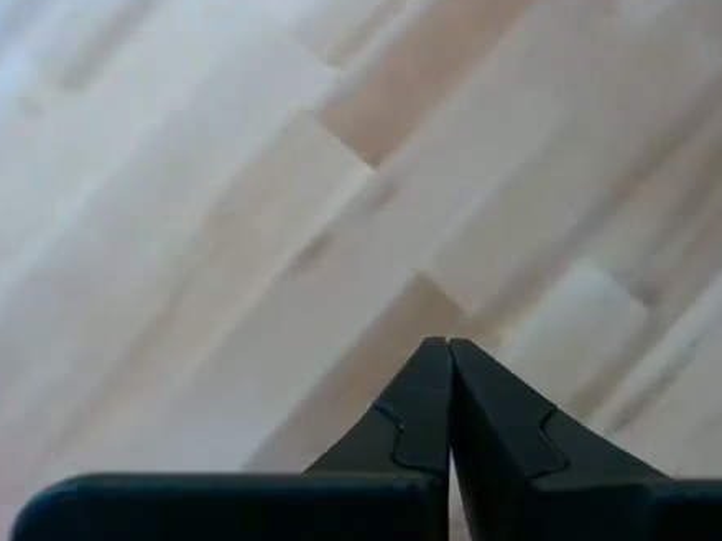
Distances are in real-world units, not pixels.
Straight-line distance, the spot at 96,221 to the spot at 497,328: 183 mm.
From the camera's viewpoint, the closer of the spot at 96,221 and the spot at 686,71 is the spot at 686,71.
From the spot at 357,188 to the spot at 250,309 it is 69 mm.
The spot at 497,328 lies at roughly 212 mm from the camera.
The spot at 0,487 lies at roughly 240 mm from the camera.
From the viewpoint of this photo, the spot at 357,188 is 229 mm away.
